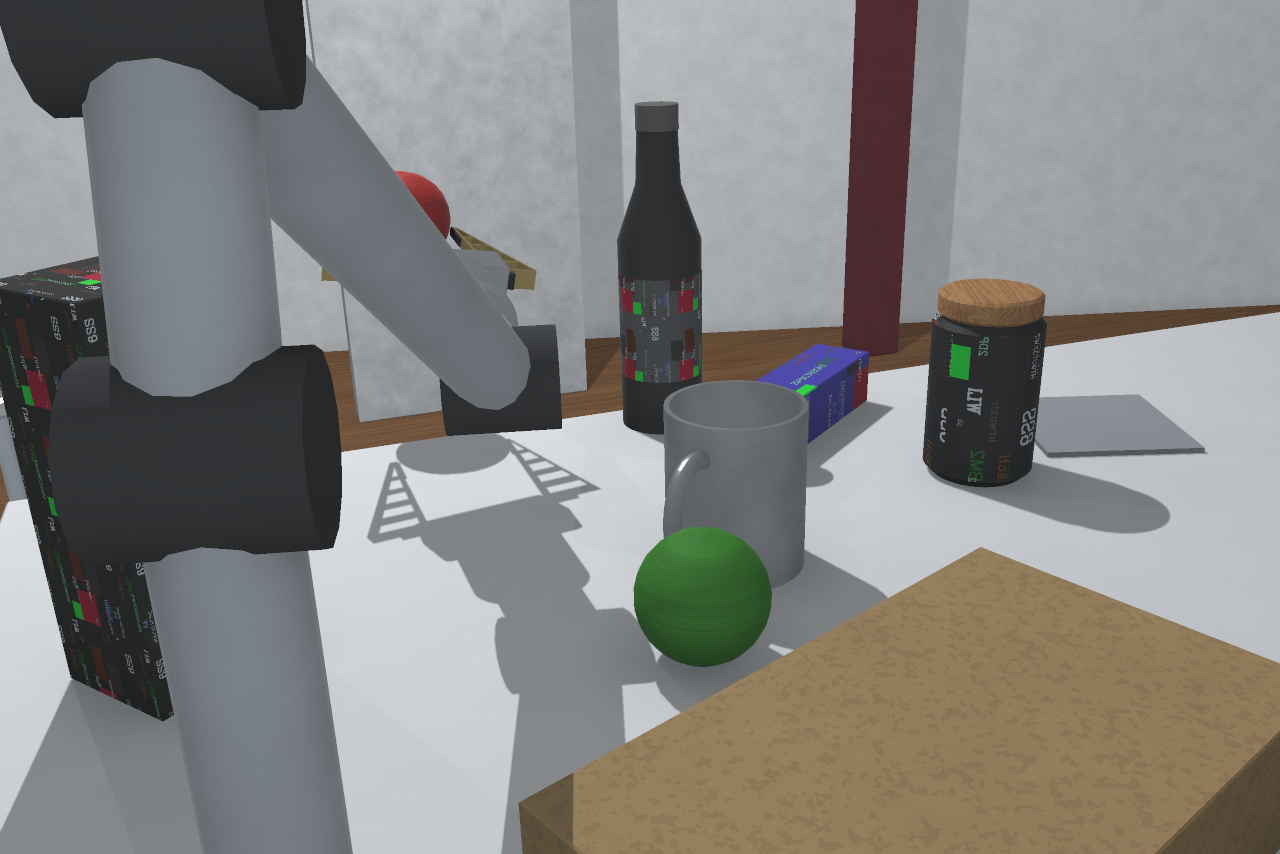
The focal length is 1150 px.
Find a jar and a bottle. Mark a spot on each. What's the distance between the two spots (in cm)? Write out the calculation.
Jar: at (984, 381), depth ≈ 71.2 cm
Bottle: at (658, 275), depth ≈ 79.9 cm
Gap across the image ≈ 21.4 cm
Depth gap = 79.9 − 71.2 = 8.7 cm
Distance = √(gap across the image² + depth gap²) = √(21.4² + 8.7²) = 23.1 cm
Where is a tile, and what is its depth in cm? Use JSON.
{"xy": [1107, 428], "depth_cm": 82.1}
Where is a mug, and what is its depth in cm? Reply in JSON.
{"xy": [740, 467], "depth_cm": 59.8}
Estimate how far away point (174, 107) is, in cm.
27.6
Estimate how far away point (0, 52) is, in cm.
296.5
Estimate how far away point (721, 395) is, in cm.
66.3
